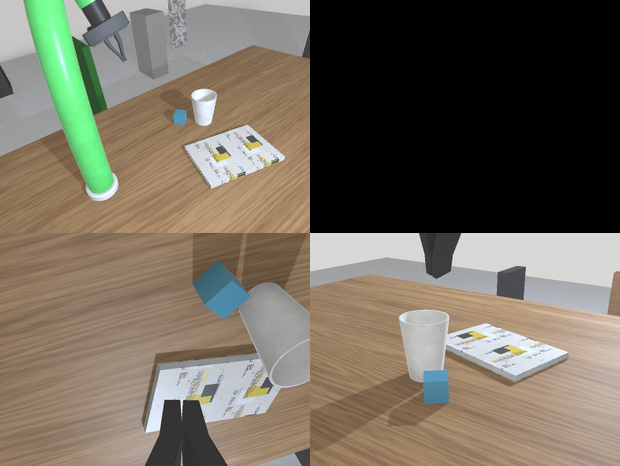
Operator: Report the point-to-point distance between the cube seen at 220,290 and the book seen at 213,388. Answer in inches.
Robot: 8.9
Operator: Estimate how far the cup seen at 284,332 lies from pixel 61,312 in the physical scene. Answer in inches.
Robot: 9.7
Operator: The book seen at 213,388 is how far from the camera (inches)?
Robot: 22.5
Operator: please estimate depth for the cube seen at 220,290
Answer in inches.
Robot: 15.1
